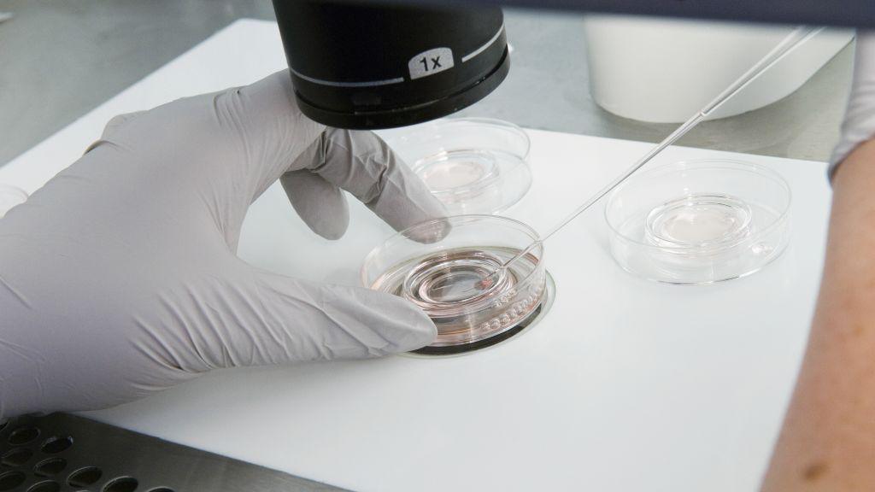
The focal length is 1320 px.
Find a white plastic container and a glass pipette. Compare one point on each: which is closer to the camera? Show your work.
White plastic container: pixel (691, 66), depth ≈ 54.3 cm
Glass pipette: pixel (667, 141), depth ≈ 40.7 cm
Depths: 40.7 < 54.3
Closer to the camera: glass pipette
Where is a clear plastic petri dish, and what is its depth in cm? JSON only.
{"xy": [699, 220], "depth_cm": 46.6}
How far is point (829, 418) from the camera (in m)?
0.287
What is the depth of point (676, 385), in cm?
40.2
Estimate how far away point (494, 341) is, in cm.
43.6
